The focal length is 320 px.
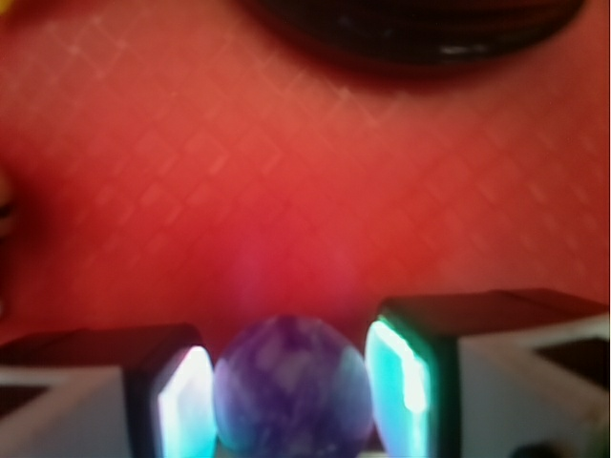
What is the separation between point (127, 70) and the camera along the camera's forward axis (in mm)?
63

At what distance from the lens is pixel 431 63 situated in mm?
61

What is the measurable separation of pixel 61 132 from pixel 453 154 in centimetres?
8.5

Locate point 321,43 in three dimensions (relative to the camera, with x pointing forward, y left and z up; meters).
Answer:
(0.061, -0.006, 0.038)

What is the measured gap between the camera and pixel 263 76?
63 millimetres

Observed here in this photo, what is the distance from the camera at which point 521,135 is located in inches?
2.46

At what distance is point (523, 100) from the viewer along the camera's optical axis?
6.1 cm

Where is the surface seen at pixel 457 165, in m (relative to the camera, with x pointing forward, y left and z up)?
(0.064, -0.035, 0.014)

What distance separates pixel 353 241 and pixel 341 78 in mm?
34

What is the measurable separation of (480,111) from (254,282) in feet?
0.198

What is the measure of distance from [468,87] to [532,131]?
0.66 inches

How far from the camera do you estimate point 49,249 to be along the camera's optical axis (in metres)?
0.073

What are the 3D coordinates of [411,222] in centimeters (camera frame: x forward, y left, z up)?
(6.7, -2.6, 0.2)

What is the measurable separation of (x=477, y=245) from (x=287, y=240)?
0.042 m

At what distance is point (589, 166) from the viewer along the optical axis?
6.3 centimetres

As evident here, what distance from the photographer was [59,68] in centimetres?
6.4

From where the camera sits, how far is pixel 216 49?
2.43 inches

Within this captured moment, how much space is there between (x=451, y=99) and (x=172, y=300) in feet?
0.247
